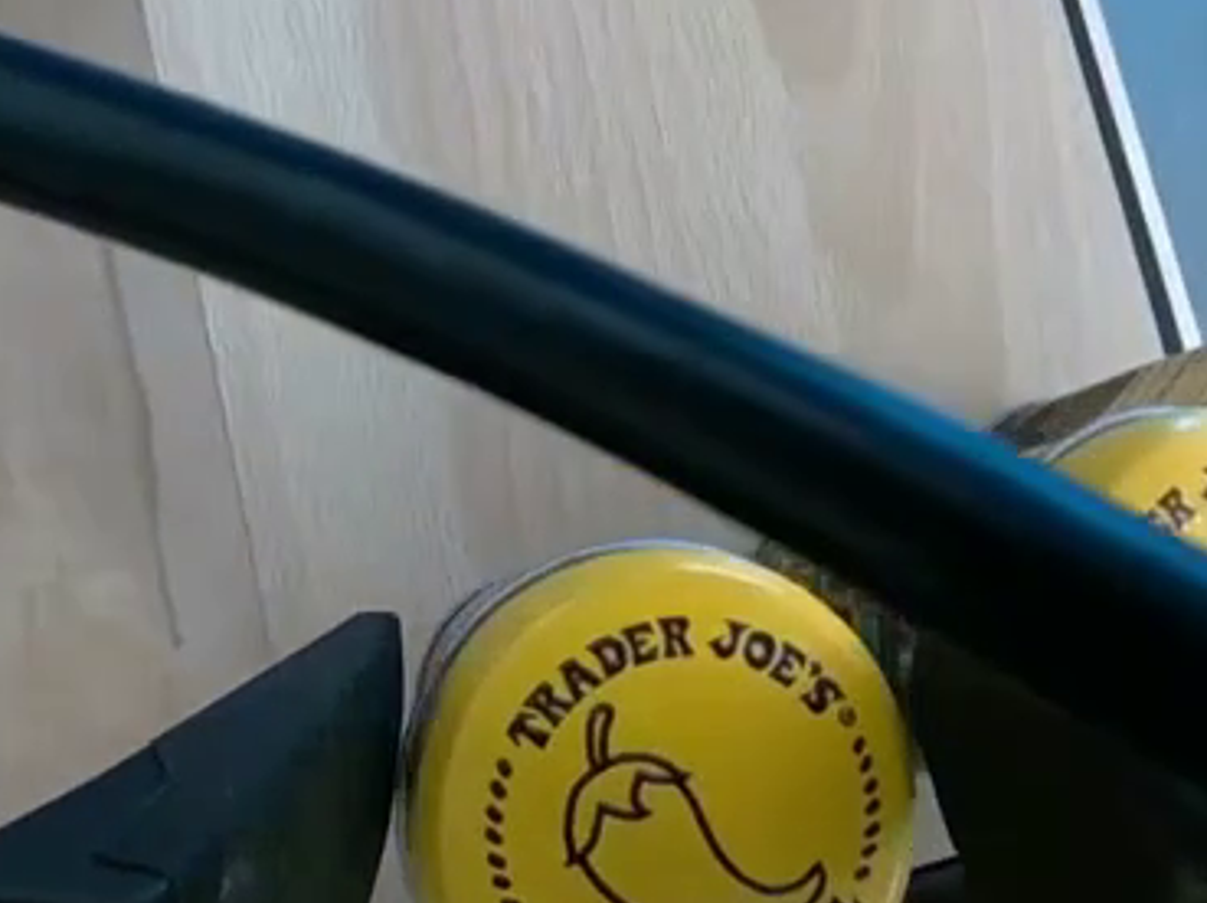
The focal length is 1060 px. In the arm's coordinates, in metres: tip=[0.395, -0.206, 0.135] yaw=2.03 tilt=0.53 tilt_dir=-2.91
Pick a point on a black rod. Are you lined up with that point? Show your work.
Black rod: at (482, 296)
Spot straight below the gripper: (664, 655)
Offset right in the picture ≈ -0.022 m
Offset up in the picture ≈ 0.016 m
Picture right, in the arm's axes = (cos(yaw), sin(yaw)) = (cos(2.03), sin(2.03)) = (-0.443, 0.896)
Picture up, in the arm's axes = (-sin(yaw), cos(yaw)) = (-0.896, -0.443)
Move = offset right × picture right + offset up × picture up = -0.022 × (-0.443, 0.896) + 0.016 × (-0.896, -0.443) = (-0.005, -0.027) m
Target = tip + move = (0.395, -0.206) + (-0.005, -0.027) = (0.390, -0.233) m
Distance to move = √((-0.005)² + (-0.027)²) = 0.027 m
Lined up (within 0.02 m)? 0.027 ≥ 0.02, so no
